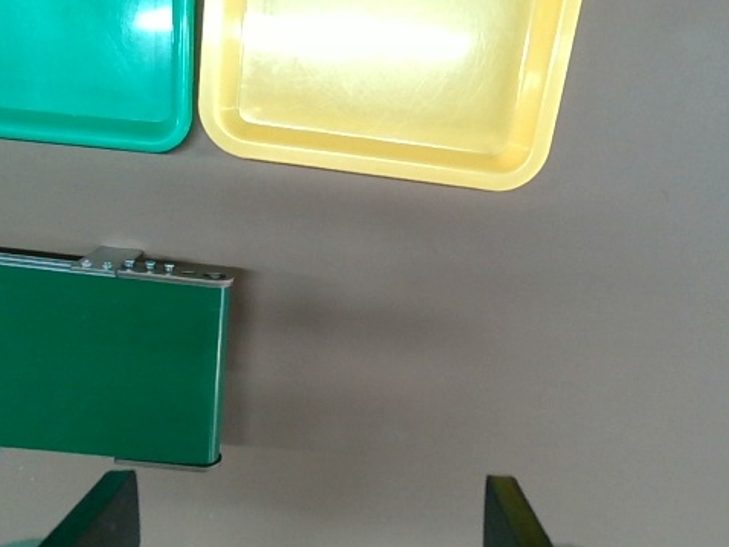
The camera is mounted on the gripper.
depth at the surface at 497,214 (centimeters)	49
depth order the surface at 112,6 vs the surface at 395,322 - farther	surface at 395,322
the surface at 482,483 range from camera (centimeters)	56
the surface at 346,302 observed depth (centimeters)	51
